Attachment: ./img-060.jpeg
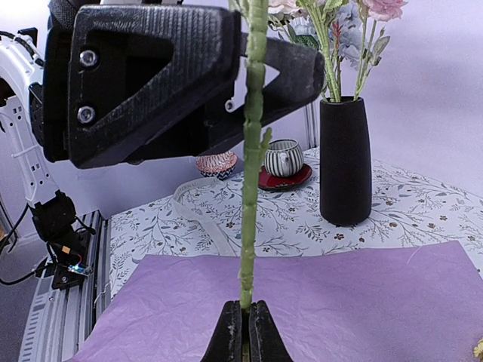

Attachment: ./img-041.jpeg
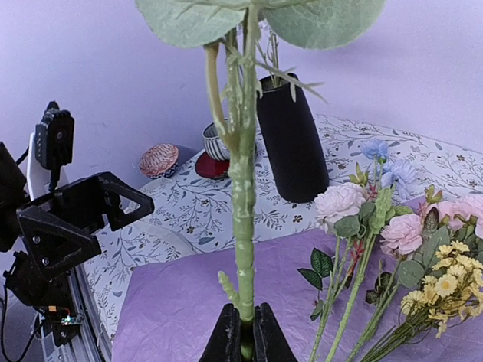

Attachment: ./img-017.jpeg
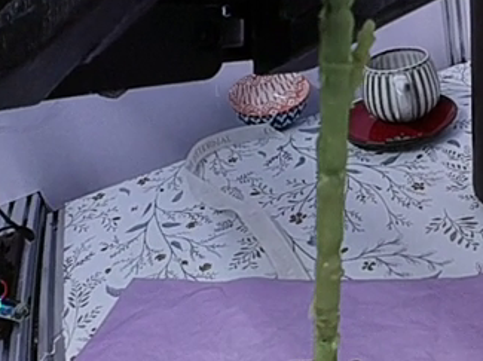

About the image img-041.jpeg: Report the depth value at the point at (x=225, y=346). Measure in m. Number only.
0.064

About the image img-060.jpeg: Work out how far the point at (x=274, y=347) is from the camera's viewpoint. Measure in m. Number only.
0.061

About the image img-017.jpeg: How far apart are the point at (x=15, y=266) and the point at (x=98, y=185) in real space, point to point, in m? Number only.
0.237

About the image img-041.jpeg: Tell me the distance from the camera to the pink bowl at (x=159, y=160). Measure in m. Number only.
0.679

